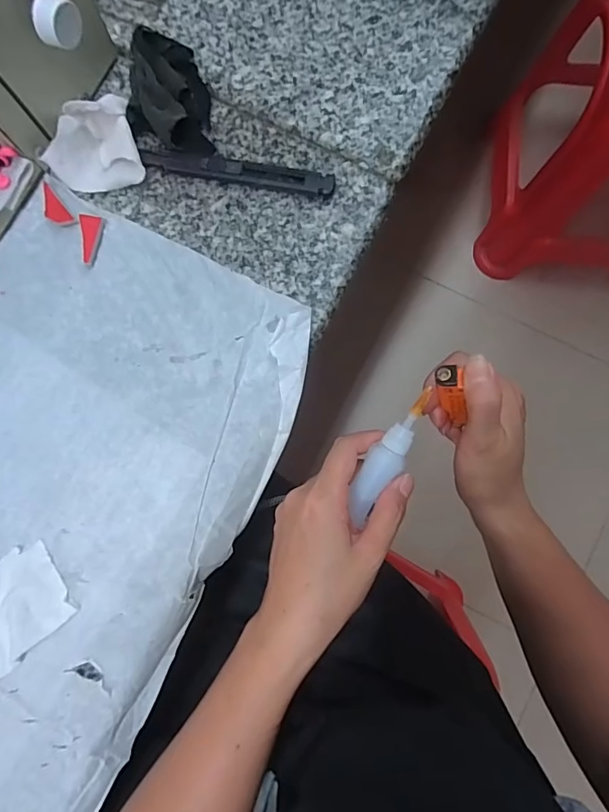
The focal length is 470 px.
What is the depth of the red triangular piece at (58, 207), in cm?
32.7
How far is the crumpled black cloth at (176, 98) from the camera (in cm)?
32.5
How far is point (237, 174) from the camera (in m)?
0.32
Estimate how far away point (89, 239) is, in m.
0.32
